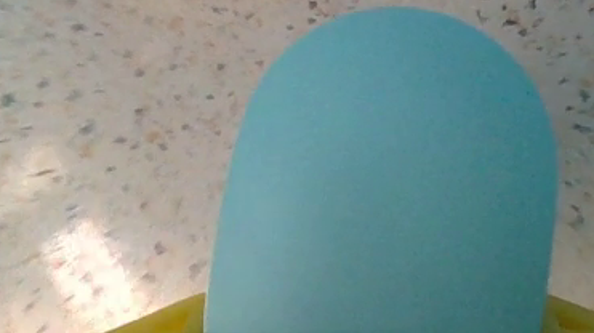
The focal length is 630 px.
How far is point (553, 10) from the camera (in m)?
0.160
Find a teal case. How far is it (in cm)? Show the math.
Pixel: (380, 269)
Edges: (218, 226), (547, 263)
Size in the image = sqrt((547 - 218)^2 + (263 - 226)^2) = 331 px
Actual size: about 3.9 cm
Distance = focal length * actual size / size in the image = 630 * 3.9 / 331 = 7.4 cm
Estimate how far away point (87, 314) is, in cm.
16.2
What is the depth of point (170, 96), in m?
0.170
